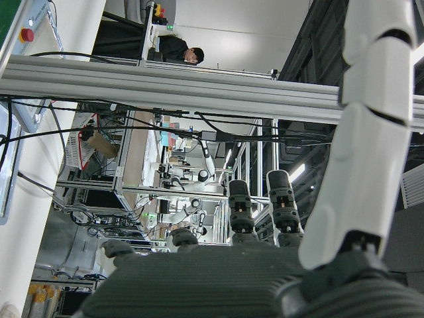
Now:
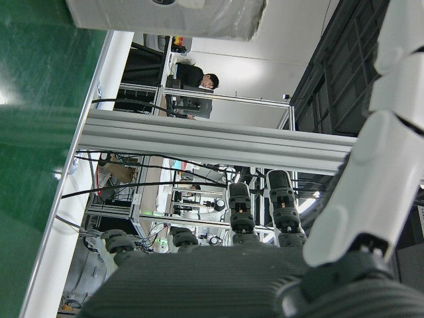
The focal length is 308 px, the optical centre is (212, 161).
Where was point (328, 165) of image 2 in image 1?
[263, 107]
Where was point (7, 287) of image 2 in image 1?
out of view
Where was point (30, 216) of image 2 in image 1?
out of view
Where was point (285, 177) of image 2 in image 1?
on the gripper
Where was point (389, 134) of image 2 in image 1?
moved
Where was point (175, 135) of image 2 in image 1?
[114, 80]
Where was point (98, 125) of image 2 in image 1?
[39, 71]
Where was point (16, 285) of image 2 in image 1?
out of view
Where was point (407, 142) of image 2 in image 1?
moved
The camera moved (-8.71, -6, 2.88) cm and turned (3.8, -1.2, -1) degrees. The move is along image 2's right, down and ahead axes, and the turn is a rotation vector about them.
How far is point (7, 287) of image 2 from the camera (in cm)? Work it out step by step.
In image 1: out of view, so can't triangulate
Depth ≈ 22.3 cm
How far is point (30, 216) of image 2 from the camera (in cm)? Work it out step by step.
In image 1: out of view, so can't triangulate
Depth ≈ 24.5 cm
